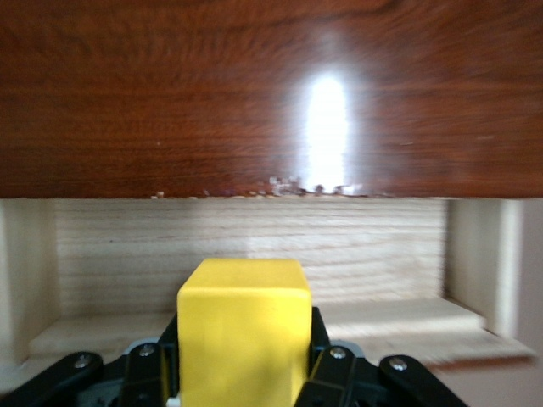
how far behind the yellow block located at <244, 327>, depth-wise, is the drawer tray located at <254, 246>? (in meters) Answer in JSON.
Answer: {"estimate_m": 0.124}
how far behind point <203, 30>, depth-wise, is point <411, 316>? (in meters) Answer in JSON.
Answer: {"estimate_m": 0.083}
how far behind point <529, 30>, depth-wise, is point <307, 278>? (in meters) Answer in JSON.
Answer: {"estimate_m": 0.085}
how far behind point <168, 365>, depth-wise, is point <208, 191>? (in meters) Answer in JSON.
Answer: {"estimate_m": 0.035}
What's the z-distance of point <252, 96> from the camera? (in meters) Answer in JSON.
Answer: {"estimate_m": 0.156}
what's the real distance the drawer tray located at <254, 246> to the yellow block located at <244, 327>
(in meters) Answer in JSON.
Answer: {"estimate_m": 0.125}
